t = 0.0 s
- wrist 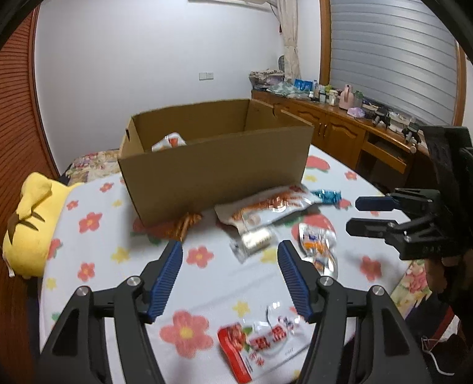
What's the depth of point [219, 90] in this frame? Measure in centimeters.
199.8 centimeters
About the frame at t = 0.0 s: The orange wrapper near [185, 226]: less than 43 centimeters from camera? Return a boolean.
True
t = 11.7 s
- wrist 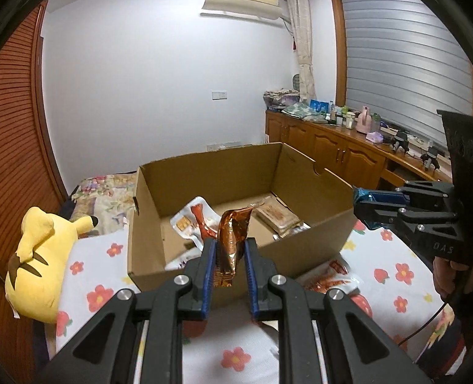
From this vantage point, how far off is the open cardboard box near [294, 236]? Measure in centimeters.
17.9 centimeters
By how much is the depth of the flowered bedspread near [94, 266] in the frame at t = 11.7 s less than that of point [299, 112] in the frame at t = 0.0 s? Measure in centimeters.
134.3 centimeters
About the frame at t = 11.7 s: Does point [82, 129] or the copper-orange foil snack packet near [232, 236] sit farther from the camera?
Point [82, 129]
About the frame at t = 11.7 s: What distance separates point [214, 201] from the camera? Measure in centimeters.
40.9 centimeters
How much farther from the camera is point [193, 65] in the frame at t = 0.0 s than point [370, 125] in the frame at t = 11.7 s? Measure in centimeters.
44.1 centimeters
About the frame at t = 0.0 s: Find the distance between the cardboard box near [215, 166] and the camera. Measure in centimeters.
25.5 centimeters
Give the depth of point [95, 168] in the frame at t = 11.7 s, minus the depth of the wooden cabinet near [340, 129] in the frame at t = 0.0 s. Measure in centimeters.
39.9 centimeters
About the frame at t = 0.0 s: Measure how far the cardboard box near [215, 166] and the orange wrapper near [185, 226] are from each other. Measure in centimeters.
9.3 centimeters
